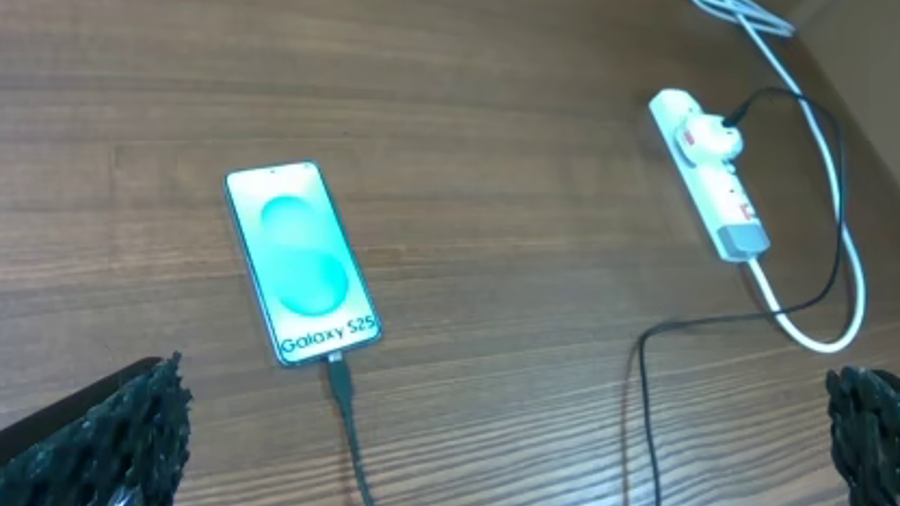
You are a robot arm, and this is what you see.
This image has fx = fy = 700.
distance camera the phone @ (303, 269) 47.3 centimeters
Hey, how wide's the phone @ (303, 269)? 6.8 centimeters
